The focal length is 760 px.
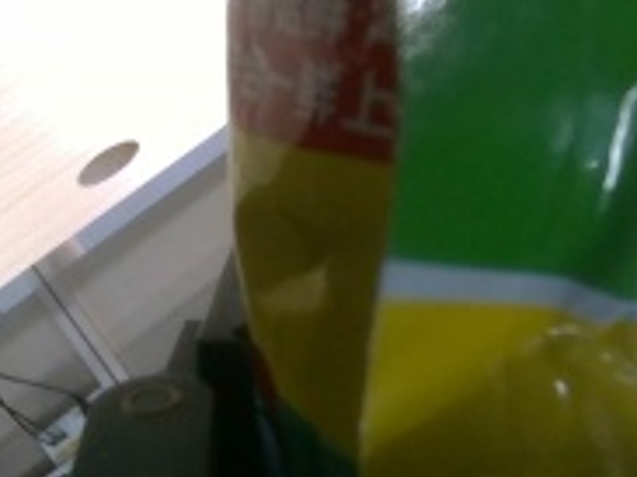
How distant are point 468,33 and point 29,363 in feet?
8.653

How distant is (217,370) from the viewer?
8.0cm

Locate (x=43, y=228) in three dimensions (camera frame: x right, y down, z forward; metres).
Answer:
(-0.242, -0.009, 0.675)

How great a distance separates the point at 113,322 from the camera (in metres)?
2.460

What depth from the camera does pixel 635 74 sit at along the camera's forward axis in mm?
55

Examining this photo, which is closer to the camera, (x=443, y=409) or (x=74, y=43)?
(x=443, y=409)

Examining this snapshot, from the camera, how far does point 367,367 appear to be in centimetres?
6.0

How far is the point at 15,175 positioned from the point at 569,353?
539mm

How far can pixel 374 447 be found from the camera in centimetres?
6.2

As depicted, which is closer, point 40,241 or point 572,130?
point 572,130

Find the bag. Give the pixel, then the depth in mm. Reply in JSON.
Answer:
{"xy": [478, 241], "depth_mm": 57}

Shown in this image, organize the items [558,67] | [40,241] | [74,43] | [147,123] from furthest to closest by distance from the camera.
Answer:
[40,241] > [147,123] > [74,43] > [558,67]

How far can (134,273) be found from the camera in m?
2.463

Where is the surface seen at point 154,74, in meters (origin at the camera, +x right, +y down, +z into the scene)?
(-0.113, -0.113, 0.526)

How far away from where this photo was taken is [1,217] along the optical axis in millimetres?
593

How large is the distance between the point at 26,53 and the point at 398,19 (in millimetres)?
394

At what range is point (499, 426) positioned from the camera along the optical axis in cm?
6.1
